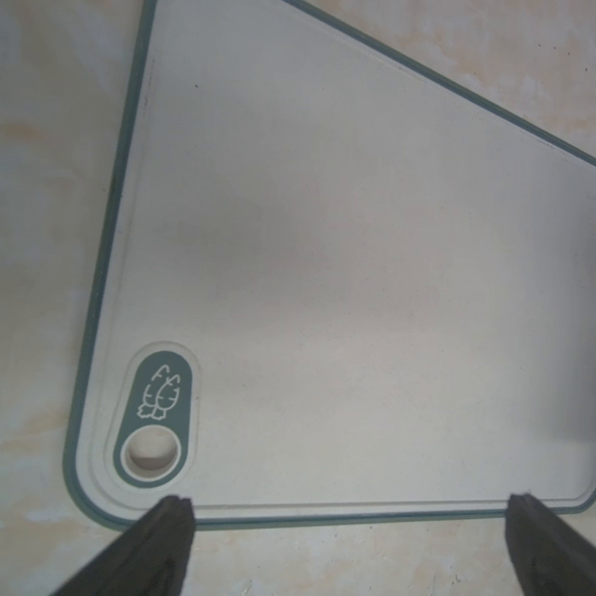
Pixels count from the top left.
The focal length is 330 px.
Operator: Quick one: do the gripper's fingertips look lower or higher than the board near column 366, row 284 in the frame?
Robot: Lower
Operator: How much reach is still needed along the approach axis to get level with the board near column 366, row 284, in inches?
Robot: 5.3 in
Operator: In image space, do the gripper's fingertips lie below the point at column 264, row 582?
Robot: No
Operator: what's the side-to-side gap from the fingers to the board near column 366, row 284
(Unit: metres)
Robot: Right by 0.022 m
